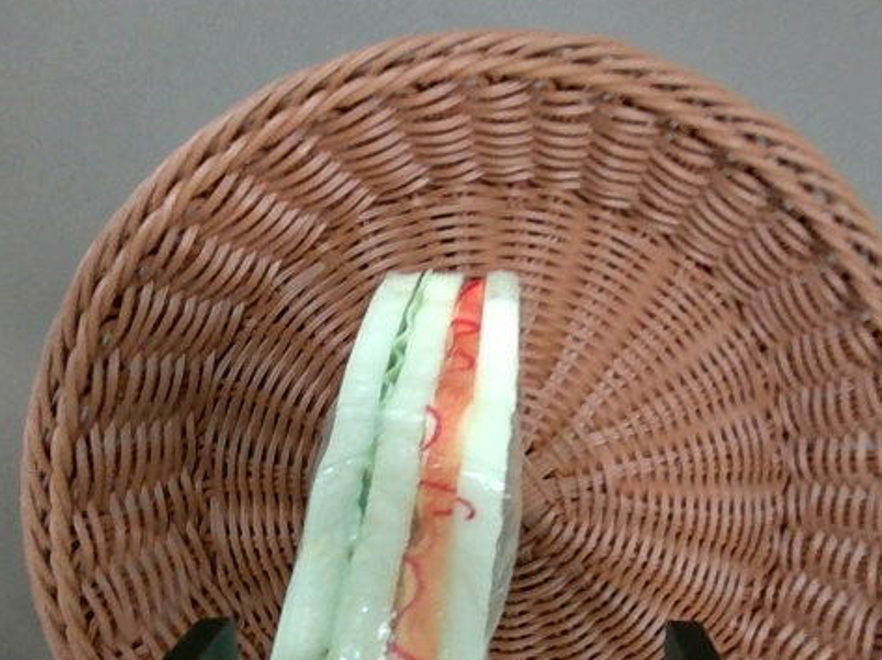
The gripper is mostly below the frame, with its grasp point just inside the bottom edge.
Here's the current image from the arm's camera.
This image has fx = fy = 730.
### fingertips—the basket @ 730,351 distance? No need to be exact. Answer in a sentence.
The gap from the gripper tips to the basket @ 730,351 is around 16 cm.

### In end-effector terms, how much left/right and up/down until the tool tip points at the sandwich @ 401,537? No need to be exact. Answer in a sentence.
For the TCP to aim directly at the sandwich @ 401,537, the required in-plane correction is 1 cm left and 2 cm up.

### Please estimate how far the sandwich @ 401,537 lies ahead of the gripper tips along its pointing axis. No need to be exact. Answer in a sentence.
The forward offset of the sandwich @ 401,537 from the gripper's fingertips along the gripper's pointing direction is 1 cm.

